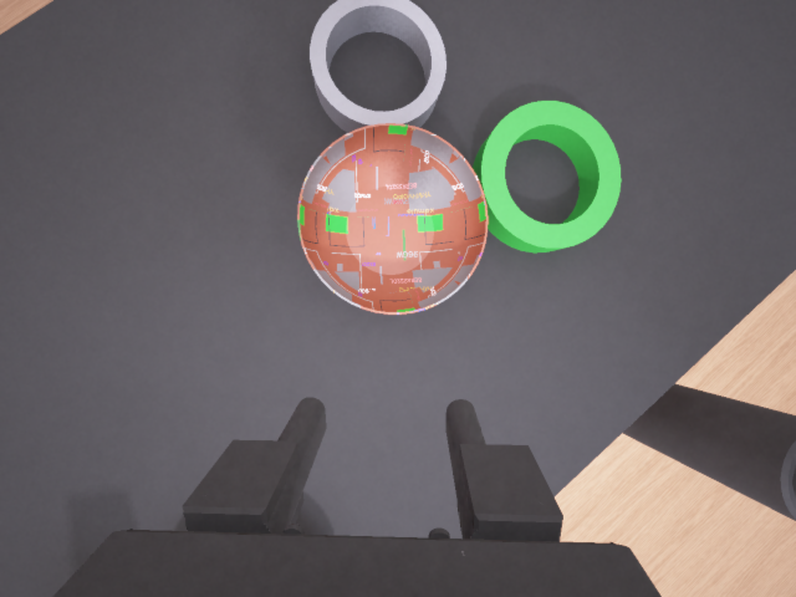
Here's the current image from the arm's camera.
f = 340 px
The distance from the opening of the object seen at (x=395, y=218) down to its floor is 3.8 centimetres.
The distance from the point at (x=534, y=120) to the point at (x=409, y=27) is 11.5 centimetres.
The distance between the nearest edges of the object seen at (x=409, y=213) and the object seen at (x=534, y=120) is 1.2 centimetres.
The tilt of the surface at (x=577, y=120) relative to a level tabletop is 0 degrees.
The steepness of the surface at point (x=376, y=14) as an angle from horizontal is 90 degrees.
